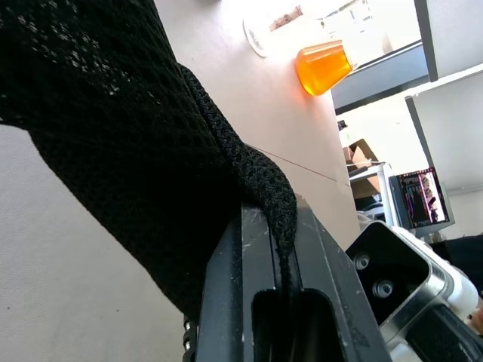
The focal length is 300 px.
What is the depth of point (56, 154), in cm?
8.1
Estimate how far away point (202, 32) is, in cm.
34.4
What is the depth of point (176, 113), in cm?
7.2
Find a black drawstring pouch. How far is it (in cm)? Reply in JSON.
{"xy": [128, 128], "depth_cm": 6.4}
